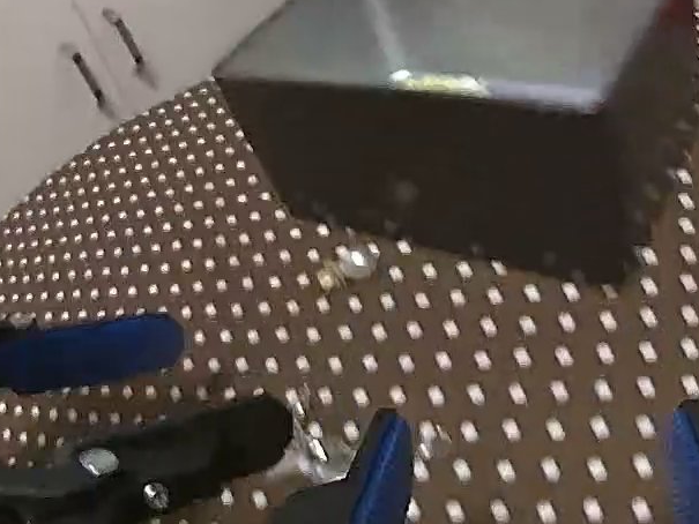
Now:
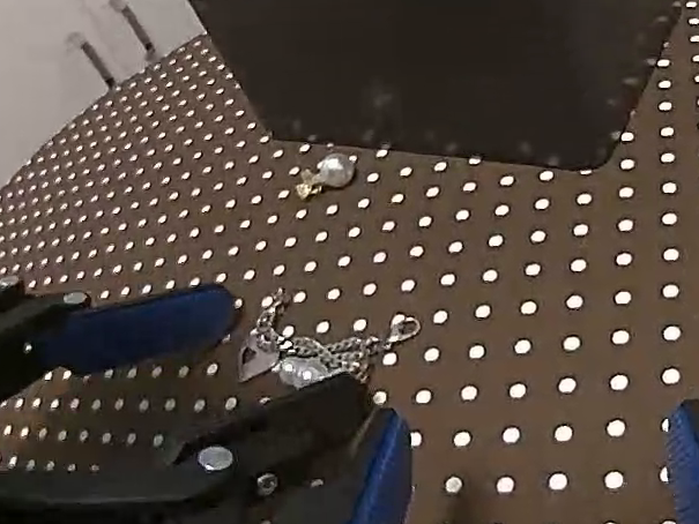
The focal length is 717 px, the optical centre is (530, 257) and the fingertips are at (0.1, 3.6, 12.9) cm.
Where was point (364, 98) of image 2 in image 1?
[387, 188]
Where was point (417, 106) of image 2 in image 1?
[440, 201]
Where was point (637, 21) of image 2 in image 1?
[660, 125]
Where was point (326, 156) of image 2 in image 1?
[346, 244]
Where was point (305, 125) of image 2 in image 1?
[324, 207]
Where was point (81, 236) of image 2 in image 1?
[87, 292]
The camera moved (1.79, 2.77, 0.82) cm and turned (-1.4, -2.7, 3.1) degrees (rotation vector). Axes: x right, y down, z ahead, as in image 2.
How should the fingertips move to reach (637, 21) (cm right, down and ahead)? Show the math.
Match in image 1: (660, 125)
Lens distortion: too large to triangulate
Depth by eye: about 21.2 cm
Right of the camera: about 3.3 cm
Down from the camera: about -7.3 cm
Offset = (right, down, depth) - fingertips = (3.3, -7.3, 21.2) - (0.1, 3.6, 12.9) = (3.2, -10.9, 8.3) cm
Between the fingers? no
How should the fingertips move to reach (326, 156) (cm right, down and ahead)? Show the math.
Match in image 1: (346, 244)
Lens distortion: small
Corrected for the turn = (346, 244) rotated by (1.4, 2.7, -3.1) degrees = (381, 236)
Parallax in y = 236 - 156 = 80 px
Pixels from centre = 236 - 257 = -21 px
Depth = (focal length * move down - pixels from centre * move ahead) / parallax = (717 * 2.77 - (-21) * 0.82) / 80 = (1986.09 - (-17.22)) / 80 = 2003.31 / 80 = 25.0 cm
Right of the camera: about -7.4 cm
Down from the camera: about -3.7 cm
Offset = (right, down, depth) - fingertips = (-7.4, -3.7, 25.0) - (0.1, 3.6, 12.9) = (-7.5, -7.3, 12.1) cm
Between the fingers? no
